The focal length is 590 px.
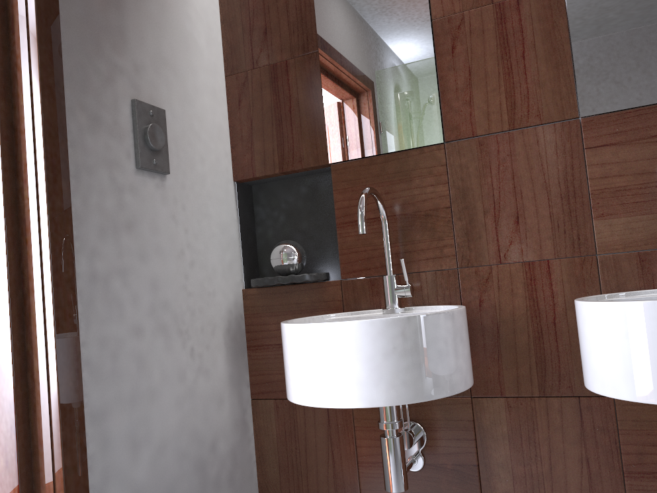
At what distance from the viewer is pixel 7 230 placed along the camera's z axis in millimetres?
1115

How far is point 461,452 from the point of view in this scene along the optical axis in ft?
4.73

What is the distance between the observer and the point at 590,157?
135cm

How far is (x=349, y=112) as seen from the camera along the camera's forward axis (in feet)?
5.20

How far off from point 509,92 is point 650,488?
3.11 feet

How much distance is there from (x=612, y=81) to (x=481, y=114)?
294 mm

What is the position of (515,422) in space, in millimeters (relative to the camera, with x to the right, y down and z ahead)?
(445, 418, 1394)

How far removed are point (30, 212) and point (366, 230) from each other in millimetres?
687

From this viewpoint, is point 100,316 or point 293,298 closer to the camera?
point 100,316

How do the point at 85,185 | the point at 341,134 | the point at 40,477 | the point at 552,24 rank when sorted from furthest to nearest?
the point at 341,134, the point at 552,24, the point at 85,185, the point at 40,477

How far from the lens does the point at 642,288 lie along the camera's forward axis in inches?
51.0

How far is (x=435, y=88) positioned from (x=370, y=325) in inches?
27.2

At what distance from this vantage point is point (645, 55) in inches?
51.3

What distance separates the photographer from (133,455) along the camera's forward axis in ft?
4.09

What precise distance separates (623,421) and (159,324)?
42.2 inches

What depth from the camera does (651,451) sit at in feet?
4.20

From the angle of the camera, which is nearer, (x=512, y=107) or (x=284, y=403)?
(x=512, y=107)

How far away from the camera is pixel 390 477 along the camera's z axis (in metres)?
1.32

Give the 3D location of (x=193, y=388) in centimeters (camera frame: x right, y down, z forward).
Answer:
(-34, 35, 145)

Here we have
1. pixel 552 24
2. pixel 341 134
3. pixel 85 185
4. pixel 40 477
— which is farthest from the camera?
pixel 341 134

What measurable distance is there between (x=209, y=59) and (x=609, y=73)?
1052 millimetres

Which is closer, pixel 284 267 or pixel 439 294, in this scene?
pixel 439 294

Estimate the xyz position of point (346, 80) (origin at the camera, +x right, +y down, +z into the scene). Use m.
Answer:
(0.05, -0.45, 1.59)
